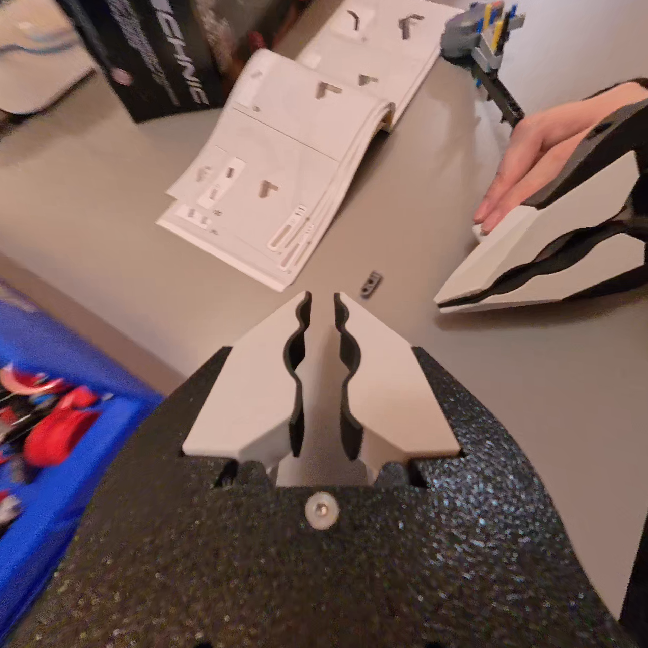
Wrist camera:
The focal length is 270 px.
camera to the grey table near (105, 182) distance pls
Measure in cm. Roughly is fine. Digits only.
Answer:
24
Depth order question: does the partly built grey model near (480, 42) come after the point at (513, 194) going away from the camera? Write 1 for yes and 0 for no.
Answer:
1
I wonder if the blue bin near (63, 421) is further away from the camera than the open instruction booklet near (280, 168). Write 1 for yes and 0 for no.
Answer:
0
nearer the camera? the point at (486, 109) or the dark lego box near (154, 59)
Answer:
dark lego box near (154, 59)
